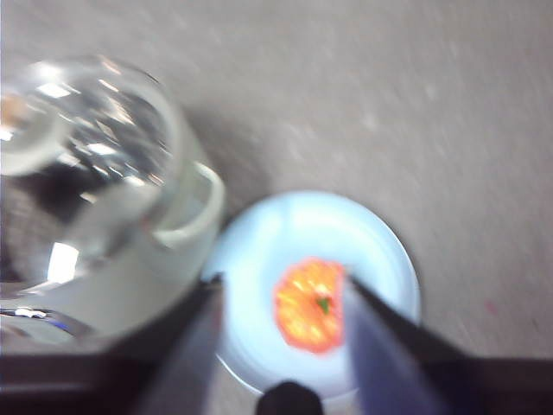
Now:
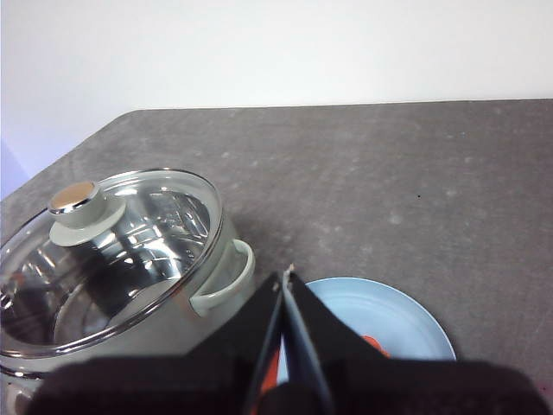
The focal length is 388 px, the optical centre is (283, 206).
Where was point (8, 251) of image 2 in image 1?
out of view
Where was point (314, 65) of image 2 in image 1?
out of view
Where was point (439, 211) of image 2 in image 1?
[417, 114]
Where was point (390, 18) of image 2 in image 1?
out of view
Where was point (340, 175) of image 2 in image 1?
[314, 61]
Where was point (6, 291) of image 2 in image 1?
out of view
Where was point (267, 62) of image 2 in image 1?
out of view
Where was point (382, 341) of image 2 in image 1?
[347, 257]
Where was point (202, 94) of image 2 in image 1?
out of view
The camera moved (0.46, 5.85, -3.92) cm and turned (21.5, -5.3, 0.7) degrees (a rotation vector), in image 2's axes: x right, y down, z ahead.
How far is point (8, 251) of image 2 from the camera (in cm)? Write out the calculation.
In image 1: out of view, so can't triangulate
Depth by eye: about 38.9 cm
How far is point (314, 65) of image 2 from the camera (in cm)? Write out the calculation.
In image 1: out of view, so can't triangulate
Depth by eye: about 77.6 cm
